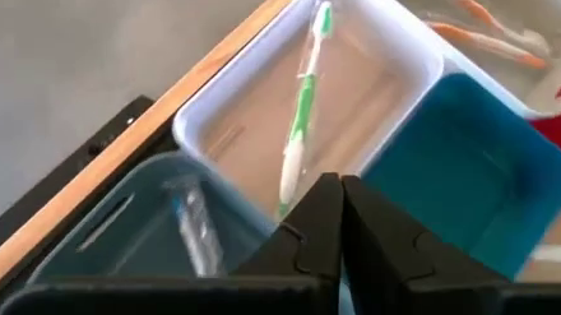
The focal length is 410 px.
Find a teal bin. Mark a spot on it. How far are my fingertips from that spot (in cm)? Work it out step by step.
Where the fingertips would meet: pixel (340, 200), depth ≈ 11.0 cm
Teal bin: pixel (468, 167), depth ≈ 37.1 cm
Ahead = object depth - fingertip depth = 37.1 - 11.0 = 26.1 cm
Right of the fingertips ≈ 13.9 cm
Down from the fingertips ≈ 1.6 cm
Straight-line distance = √(ahead² + right² + down²) = √(26.1² + 13.9² + 1.6²) = 29.6 cm
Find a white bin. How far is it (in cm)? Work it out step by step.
Position in the image: (380, 60)
Opposite edges: (256, 37), (371, 157)
Apparent size = √((371 - 256)² + (157 - 37)²) = 166 px
Actual size ≈ 14.2 cm
Depth = focal length · actual size / apparent size = 410 · 14.2 / 166 = 35.1 cm
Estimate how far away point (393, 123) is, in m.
0.37
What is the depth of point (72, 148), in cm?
119.9
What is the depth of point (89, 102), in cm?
124.0
